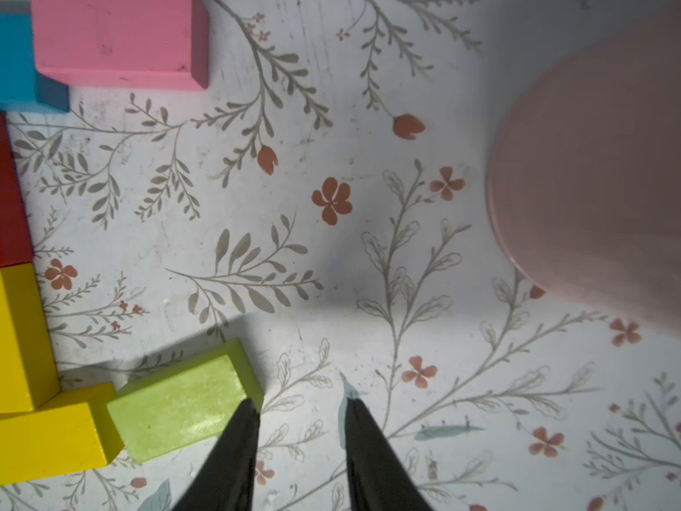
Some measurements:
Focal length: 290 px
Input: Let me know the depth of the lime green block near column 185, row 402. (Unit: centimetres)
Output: It's 11.6 centimetres away.
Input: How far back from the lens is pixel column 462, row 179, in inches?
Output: Around 5.0 inches.
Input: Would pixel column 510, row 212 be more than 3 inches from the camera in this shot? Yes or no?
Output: Yes.
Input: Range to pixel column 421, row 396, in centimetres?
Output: Depth: 14.0 centimetres.
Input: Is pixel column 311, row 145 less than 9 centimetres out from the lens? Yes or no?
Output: No.
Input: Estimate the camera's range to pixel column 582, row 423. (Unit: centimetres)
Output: Depth: 14.6 centimetres.
